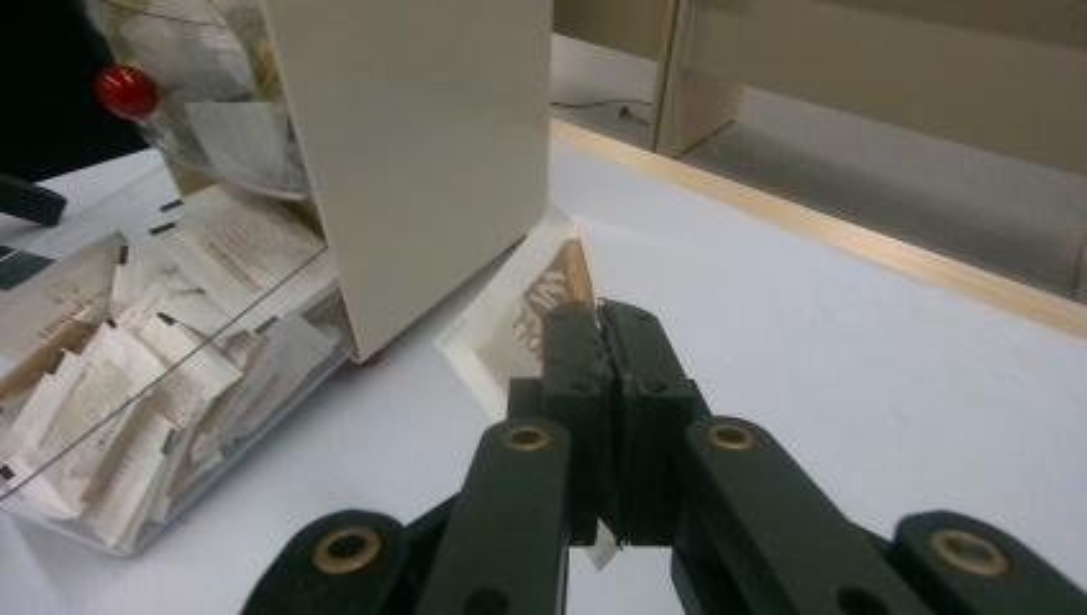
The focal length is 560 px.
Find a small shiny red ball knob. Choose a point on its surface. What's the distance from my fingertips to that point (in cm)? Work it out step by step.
Where the fingertips would meet: pixel (586, 350), depth ≈ 11.2 cm
Small shiny red ball knob: pixel (126, 90), depth ≈ 19.0 cm
Ahead = object depth - fingertip depth = 19.0 - 11.2 = 7.8 cm
Right of the fingertips ≈ -15.1 cm
Down from the fingertips ≈ -8.3 cm
Straight-line distance = sqrt(ahead^2 + right^2 + down^2) = sqrt(7.8^2 + (-15.1)^2 + (-8.3)^2) = 18.9 cm
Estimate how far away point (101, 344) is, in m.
0.214
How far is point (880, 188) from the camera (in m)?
1.726
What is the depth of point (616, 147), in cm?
48.8
